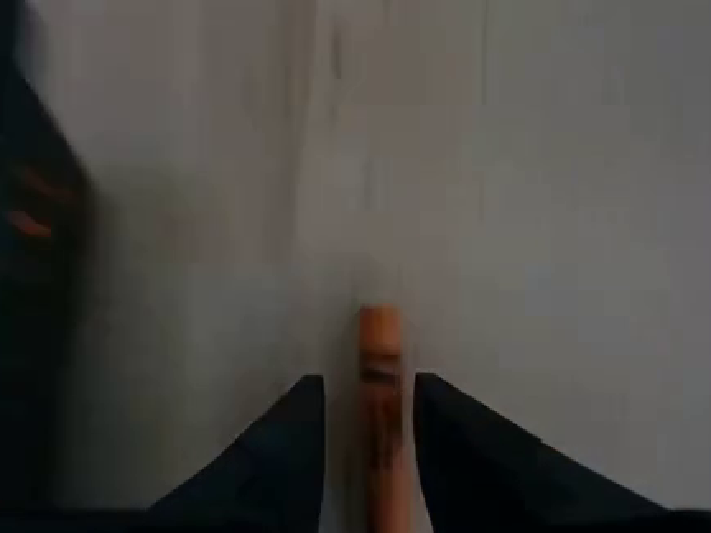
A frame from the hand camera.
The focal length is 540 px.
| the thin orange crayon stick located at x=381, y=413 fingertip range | 0.5 cm |
